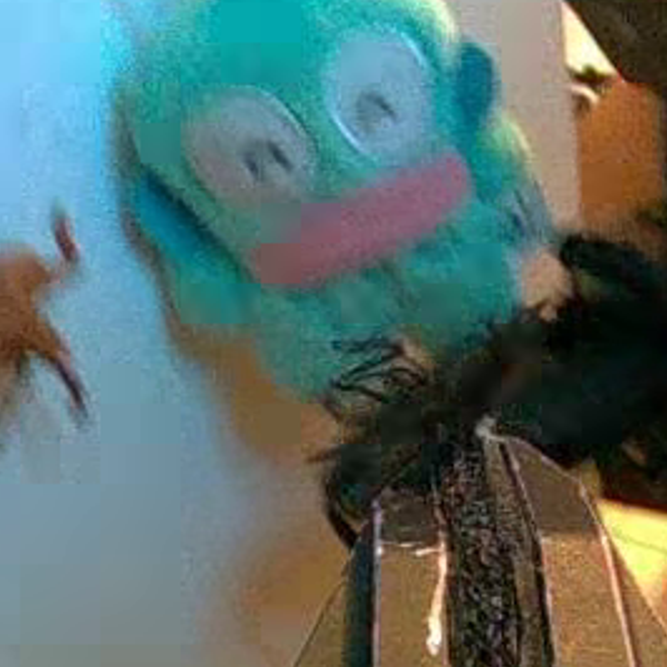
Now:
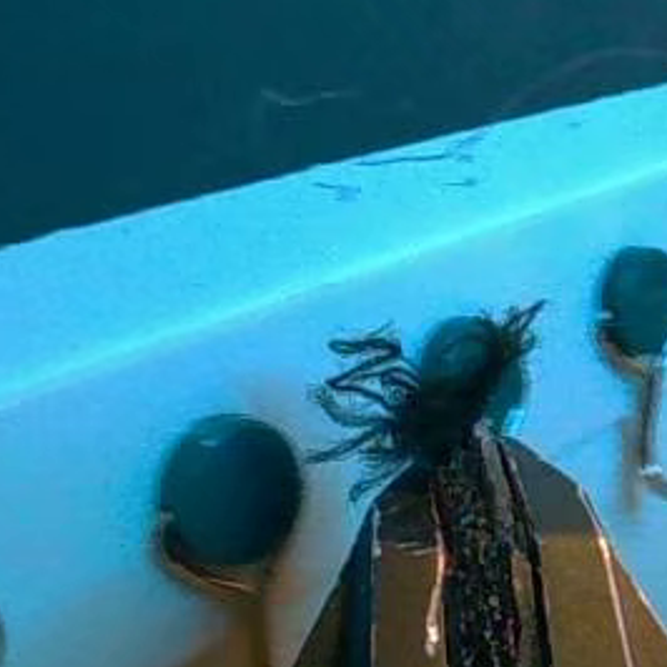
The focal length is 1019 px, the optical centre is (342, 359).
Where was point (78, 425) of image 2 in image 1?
out of view
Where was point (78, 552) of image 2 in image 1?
out of view
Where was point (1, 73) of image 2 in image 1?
out of view
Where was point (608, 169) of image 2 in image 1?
out of view
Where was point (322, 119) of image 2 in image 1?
out of view
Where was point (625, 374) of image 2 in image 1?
out of view
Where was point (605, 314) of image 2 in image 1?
out of view
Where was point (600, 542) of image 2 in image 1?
on the gripper
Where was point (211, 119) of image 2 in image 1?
out of view
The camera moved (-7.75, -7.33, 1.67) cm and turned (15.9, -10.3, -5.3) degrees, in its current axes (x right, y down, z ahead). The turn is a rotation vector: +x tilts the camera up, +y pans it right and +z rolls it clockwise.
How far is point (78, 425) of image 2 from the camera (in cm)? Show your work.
In image 1: out of view, so can't triangulate
Estimated depth ≈ 12.0 cm
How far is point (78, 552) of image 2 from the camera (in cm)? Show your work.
In image 1: out of view, so can't triangulate
Estimated depth ≈ 12.0 cm
